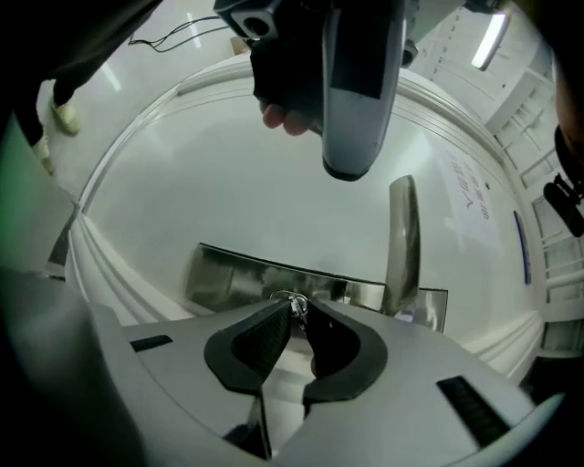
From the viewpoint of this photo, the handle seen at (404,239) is 3.2 in away.
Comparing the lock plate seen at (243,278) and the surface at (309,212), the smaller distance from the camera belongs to the lock plate seen at (243,278).
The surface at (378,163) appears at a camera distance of 7.5 in.
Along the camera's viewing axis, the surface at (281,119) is 2.9 in out.
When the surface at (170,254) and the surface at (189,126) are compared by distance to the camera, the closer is the surface at (170,254).
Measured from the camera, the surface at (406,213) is 3.4 in away.
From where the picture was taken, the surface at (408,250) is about 3.1 in away.
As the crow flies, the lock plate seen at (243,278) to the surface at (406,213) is 6.4 in.
